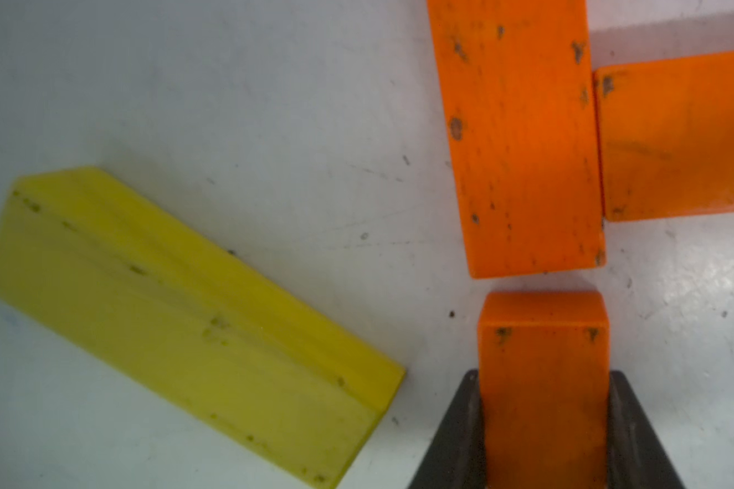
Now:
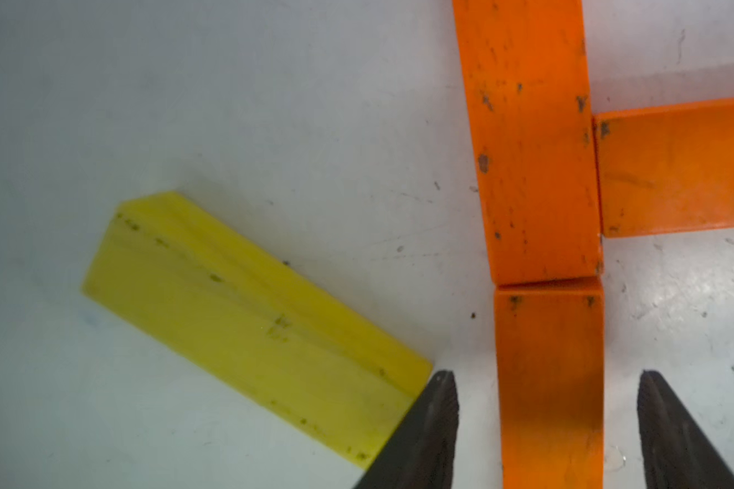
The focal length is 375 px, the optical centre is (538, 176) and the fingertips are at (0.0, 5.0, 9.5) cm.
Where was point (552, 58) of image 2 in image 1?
out of view
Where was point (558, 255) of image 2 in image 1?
[550, 242]
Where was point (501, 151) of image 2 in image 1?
[478, 113]
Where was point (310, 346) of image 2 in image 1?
[253, 351]
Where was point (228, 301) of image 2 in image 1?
[152, 297]
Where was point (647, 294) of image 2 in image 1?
[656, 290]
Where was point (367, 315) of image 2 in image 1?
[328, 313]
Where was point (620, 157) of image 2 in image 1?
[627, 121]
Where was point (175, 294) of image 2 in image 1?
[88, 289]
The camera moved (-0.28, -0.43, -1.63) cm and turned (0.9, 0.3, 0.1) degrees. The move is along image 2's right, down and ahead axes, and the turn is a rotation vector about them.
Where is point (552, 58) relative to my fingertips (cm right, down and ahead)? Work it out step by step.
Match in image 1: out of view, so can't triangulate
Estimated depth ≈ 8.0 cm
Right of the camera = (x − centre x) × depth / focal length = (552 − 538) × 8.0 / 375 = 0.3 cm
Down from the camera = (y − centre y) × depth / focal length = (58 − 176) × 8.0 / 375 = -2.5 cm
Offset = (right, down, depth) − fingertips = (0.3, -2.5, 8.0) − (0.0, 5.0, 9.5) = (0.3, -7.5, -1.5) cm
Between the fingers? no
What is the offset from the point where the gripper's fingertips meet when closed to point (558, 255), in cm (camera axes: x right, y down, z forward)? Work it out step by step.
Match in image 1: (550, 242)
Lens distortion: small
Without the rotation = (550, 242) rotated by (-0.9, -0.3, -0.1) degrees = (548, 248)
Shift in x = 548 − 558 = -10 px
Pixels from centre = 548 − 538 = 10 px
Depth = (focal length × move right − pixels from centre × move ahead) / shift = (375 × (-0.28) − 10 × (-1.63)) / (-10) = (-105 − (-16.3)) / (-10) = -88.7 / (-10) = 8.9 cm
Right of the camera ≈ 0.5 cm
Down from the camera ≈ 1.7 cm
Offset = (right, down, depth) − fingertips = (0.5, 1.7, 8.9) − (0.0, 5.0, 9.5) = (0.5, -3.3, -0.6) cm
Between the fingers? no
